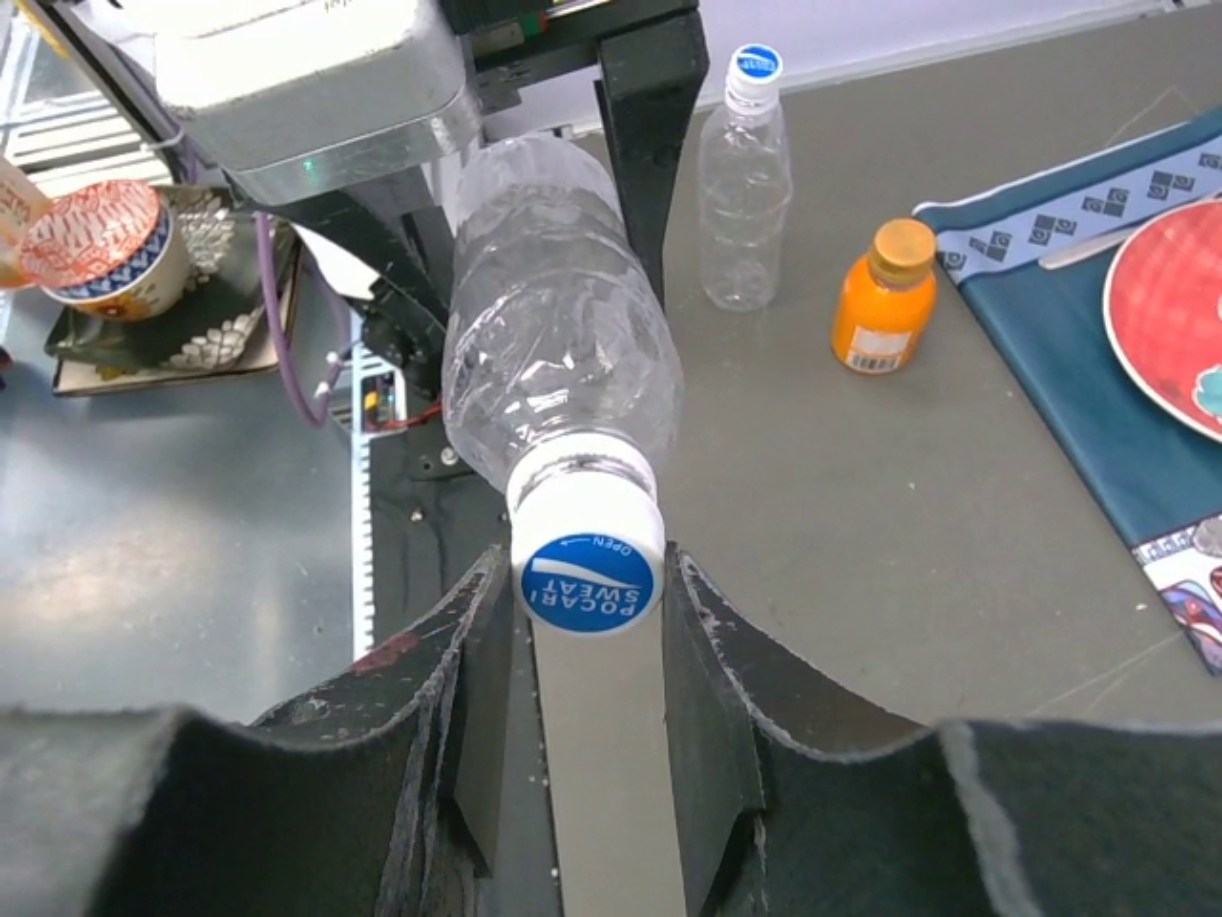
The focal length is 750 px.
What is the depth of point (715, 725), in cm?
6.9
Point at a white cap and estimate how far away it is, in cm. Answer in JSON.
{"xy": [587, 553], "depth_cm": 13.2}
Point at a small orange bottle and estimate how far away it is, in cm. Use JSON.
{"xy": [888, 291], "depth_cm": 49.9}
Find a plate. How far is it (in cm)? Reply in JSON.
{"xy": [1165, 277], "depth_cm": 55.8}
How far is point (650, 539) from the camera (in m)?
0.135
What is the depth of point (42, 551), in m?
0.596
